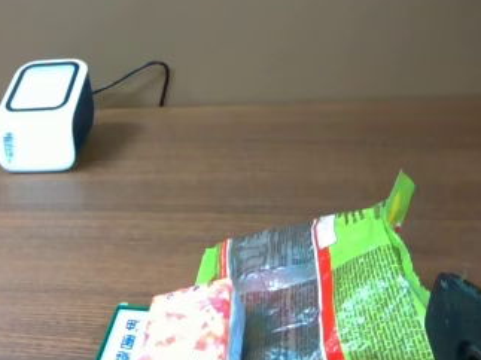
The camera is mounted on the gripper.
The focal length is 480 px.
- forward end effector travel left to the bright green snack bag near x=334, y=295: 0.123 m
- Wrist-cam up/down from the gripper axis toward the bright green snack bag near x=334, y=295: Down
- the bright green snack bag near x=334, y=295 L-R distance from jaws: 0.074 m to the right
